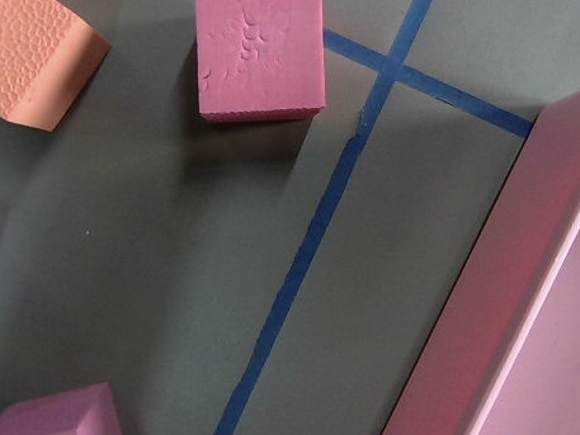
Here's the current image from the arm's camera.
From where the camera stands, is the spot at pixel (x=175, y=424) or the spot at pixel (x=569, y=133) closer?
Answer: spot at pixel (x=569, y=133)
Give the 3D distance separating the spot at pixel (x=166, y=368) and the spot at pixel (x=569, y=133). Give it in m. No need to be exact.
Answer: 0.25
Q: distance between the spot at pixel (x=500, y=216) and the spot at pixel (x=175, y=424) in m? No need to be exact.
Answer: 0.22
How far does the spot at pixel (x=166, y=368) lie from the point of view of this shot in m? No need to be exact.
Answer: 0.34
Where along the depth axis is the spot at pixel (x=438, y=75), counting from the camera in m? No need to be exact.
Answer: 0.33
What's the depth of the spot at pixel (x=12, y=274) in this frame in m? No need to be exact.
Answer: 0.33
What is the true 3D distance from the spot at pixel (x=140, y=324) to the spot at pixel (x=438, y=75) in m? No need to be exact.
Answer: 0.22
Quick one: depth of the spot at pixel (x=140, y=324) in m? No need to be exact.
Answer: 0.34
